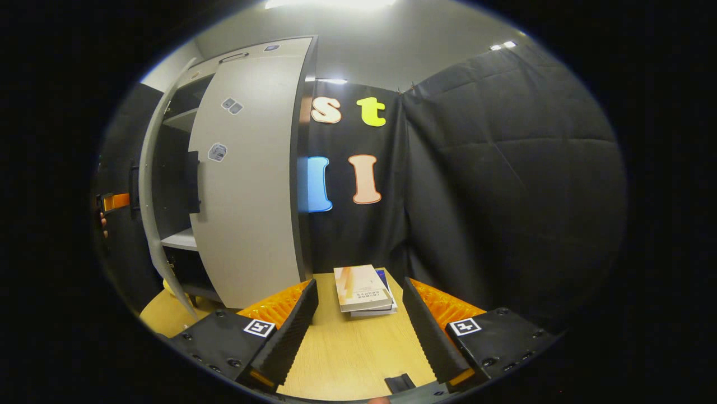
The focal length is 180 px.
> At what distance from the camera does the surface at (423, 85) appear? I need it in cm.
About 82.3 centimetres.
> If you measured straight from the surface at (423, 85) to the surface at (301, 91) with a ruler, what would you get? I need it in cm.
About 93.3 centimetres.
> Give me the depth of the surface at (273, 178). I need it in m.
About 0.354 metres.
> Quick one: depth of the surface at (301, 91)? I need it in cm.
About 33.0 centimetres.
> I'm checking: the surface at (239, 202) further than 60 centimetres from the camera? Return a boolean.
False
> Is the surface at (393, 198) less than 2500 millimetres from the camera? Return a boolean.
True
